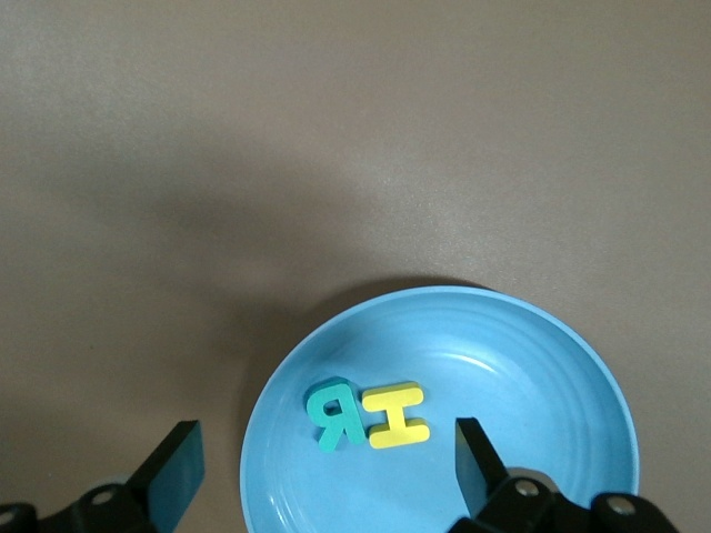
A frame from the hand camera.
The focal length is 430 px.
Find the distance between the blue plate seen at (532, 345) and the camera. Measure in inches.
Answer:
around 8.5 inches
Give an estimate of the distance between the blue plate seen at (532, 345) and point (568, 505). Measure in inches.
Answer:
around 4.8 inches
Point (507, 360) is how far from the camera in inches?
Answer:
around 8.8 inches
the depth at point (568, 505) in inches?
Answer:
around 4.1 inches
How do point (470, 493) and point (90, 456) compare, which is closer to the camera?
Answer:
point (470, 493)
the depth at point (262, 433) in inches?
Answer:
around 8.4 inches
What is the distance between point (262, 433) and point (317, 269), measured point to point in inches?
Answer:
around 3.4 inches
